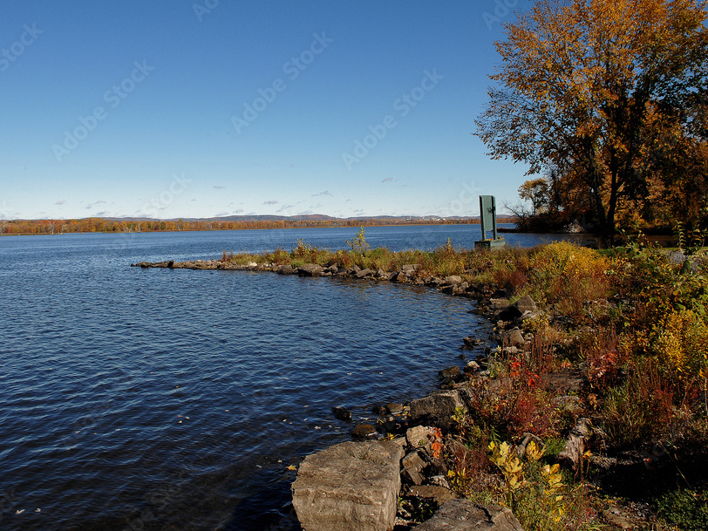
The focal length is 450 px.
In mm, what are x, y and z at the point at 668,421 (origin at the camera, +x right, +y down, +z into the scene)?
(4305, 2143, 6437)

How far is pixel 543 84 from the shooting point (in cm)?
2346

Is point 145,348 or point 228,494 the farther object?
point 145,348

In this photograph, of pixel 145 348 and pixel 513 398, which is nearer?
pixel 513 398

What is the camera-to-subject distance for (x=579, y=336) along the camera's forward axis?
36.8 ft

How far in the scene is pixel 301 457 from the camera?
803cm

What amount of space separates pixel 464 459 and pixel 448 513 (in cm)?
157

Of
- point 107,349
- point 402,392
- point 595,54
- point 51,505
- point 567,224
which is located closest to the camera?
point 51,505

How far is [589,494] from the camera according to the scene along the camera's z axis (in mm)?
5763

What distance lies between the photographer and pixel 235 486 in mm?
7182

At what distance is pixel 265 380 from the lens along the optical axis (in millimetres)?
11851

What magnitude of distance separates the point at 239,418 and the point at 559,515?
261 inches

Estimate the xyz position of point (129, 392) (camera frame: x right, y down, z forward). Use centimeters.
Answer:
(-565, 320, 1106)

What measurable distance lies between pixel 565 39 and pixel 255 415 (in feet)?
77.2

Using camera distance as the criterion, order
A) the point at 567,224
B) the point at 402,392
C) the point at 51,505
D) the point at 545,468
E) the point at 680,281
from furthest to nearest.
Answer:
the point at 567,224 → the point at 402,392 → the point at 680,281 → the point at 51,505 → the point at 545,468

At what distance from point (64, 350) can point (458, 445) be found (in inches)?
544

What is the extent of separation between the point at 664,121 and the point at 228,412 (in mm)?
24756

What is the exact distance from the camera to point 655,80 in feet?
75.2

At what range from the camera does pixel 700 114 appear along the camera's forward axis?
948 inches

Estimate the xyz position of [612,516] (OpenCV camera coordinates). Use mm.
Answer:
(2937, 2865, 5335)

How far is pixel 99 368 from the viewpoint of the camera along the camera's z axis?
13.0 metres

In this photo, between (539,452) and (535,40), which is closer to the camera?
(539,452)

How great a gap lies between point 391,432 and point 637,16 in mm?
24124
